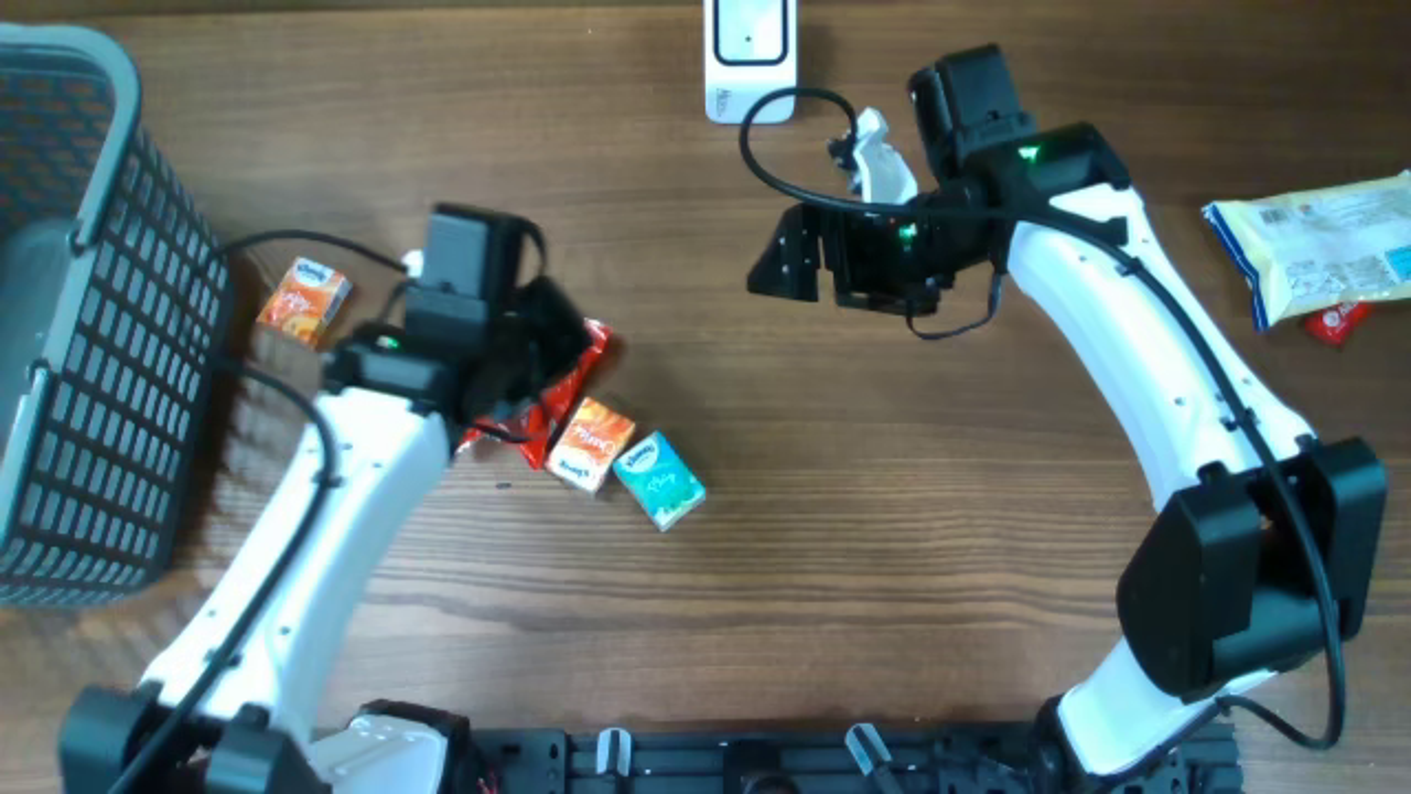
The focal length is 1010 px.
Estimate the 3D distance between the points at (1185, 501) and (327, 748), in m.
0.47
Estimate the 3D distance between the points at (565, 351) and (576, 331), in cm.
1.7
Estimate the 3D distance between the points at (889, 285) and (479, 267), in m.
0.28
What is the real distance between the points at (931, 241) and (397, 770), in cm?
47.7
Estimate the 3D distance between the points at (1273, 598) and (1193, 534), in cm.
7.7
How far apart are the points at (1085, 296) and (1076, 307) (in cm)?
1.2
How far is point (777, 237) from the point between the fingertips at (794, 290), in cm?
8.1
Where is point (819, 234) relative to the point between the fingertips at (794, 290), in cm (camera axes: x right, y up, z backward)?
0.9, 2.9, 9.0
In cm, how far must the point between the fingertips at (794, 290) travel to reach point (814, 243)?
9.8
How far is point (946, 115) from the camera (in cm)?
63.4
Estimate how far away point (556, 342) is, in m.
0.71
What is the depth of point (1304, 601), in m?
0.46
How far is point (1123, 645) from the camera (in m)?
0.57
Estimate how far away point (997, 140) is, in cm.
61.4
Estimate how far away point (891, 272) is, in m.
0.69
